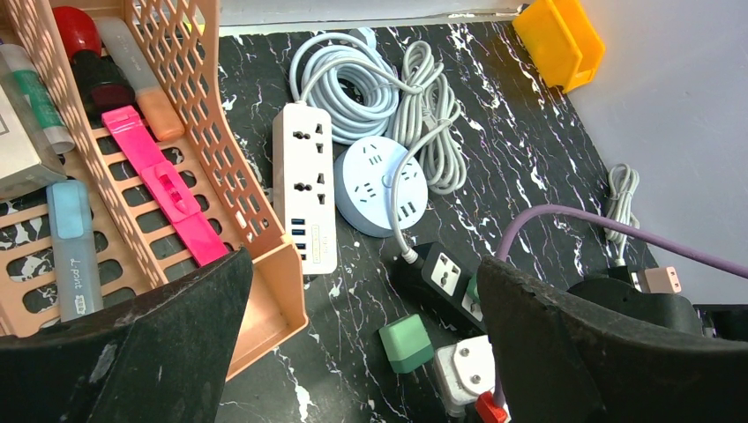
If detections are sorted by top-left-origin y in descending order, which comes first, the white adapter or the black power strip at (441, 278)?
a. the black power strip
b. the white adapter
b
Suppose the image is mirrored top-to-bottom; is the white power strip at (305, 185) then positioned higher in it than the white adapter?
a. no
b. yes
a
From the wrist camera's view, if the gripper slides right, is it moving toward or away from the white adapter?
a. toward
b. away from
a
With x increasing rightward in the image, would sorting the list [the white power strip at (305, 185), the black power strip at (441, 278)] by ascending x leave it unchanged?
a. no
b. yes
b
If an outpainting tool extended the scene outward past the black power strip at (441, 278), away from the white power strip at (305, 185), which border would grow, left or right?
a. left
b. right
b
